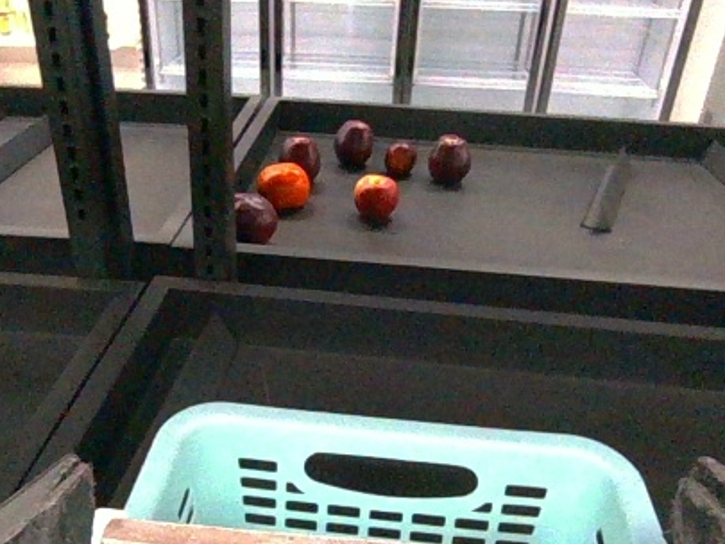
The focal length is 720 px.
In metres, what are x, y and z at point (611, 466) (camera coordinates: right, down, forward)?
(0.148, 0.116, 0.427)

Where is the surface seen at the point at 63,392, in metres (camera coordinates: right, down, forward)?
(-0.287, 0.115, 0.660)

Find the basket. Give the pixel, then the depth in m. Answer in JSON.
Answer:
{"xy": [373, 426], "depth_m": 0.443}

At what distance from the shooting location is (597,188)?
141.2cm

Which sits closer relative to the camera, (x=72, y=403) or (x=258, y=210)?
(x=72, y=403)

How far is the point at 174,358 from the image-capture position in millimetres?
803

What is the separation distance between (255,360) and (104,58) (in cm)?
37.7

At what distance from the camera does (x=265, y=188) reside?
124.8cm

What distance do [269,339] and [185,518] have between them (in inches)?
17.03

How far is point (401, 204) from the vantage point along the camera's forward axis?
1312 millimetres

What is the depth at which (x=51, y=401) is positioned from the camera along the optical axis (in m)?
0.645

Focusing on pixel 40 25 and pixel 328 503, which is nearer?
pixel 328 503

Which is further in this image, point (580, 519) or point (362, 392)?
point (362, 392)

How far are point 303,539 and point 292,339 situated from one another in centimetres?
62.7

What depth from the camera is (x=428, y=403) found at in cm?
77.5

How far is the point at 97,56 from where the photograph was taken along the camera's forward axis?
2.545ft

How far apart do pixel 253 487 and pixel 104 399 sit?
0.249 metres

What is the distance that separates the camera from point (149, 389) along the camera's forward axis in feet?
2.457
